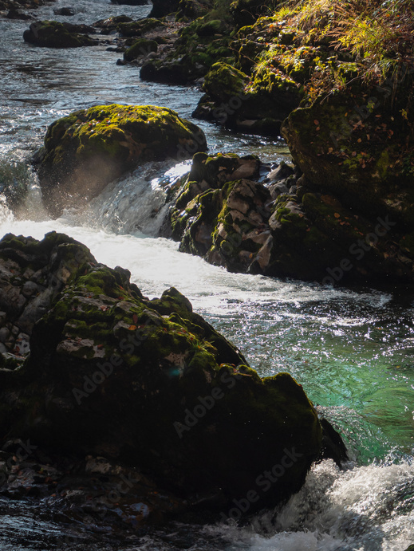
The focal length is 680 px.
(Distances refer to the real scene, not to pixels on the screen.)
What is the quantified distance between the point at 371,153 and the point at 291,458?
5.56 m

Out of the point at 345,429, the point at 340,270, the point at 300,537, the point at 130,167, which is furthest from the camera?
the point at 130,167

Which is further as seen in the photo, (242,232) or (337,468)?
(242,232)

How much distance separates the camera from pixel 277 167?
11.1 meters

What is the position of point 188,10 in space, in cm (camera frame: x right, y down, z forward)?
(-64, -925, 2356)

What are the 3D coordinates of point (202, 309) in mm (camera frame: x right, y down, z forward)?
(-61, 424, 8502)

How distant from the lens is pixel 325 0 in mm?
11467

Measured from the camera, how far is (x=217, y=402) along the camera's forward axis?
5.25 m

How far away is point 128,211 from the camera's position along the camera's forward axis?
12.2 meters

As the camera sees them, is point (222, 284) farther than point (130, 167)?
No

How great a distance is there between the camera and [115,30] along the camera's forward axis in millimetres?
25886

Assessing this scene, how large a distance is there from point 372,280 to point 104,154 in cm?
596

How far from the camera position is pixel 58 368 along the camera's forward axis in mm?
5442

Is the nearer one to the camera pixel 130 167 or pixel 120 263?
pixel 120 263

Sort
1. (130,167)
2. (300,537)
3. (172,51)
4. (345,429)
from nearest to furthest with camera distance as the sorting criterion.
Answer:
1. (300,537)
2. (345,429)
3. (130,167)
4. (172,51)

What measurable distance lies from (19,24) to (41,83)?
9.69 metres

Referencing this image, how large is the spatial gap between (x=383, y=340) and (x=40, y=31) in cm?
1959

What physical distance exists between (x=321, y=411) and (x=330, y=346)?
1360 millimetres

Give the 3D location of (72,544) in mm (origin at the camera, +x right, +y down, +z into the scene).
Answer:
(-910, 1810, 4624)

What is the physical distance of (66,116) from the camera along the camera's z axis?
1389 cm

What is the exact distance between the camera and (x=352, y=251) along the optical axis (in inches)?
367

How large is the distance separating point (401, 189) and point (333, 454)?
490 cm

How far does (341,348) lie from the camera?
24.8 feet
